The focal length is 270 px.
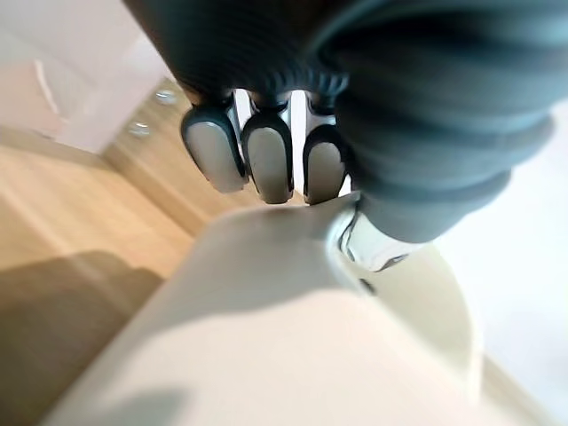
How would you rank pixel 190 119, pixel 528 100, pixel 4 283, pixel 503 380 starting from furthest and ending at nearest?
1. pixel 503 380
2. pixel 190 119
3. pixel 4 283
4. pixel 528 100

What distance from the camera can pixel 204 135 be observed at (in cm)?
8.3

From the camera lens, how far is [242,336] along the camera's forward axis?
0.232 feet

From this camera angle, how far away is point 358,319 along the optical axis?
8.3 cm

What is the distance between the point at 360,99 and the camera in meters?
0.05

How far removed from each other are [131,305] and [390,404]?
0.08 m

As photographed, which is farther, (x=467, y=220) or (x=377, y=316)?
(x=467, y=220)

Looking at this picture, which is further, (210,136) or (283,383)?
(210,136)

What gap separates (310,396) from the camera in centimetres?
6.0

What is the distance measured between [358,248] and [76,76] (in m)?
0.24

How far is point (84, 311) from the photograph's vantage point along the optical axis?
0.07 meters

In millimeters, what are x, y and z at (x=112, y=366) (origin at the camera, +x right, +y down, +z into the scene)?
(-42, 35, 63)

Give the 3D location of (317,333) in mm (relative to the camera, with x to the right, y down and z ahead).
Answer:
(7, 32, 76)

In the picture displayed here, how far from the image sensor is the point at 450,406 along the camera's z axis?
0.279ft

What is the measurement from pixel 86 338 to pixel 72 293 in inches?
0.56

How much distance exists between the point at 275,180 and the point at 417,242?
0.189ft

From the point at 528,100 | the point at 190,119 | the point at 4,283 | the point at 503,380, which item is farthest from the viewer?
the point at 503,380

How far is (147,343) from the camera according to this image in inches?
2.72

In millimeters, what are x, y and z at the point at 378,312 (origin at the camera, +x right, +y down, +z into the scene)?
(29, 31, 89)

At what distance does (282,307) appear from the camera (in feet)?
0.26

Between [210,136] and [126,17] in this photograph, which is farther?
[126,17]

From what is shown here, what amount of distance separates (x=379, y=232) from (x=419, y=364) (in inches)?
1.78

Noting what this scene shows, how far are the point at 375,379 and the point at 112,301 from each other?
0.255 feet
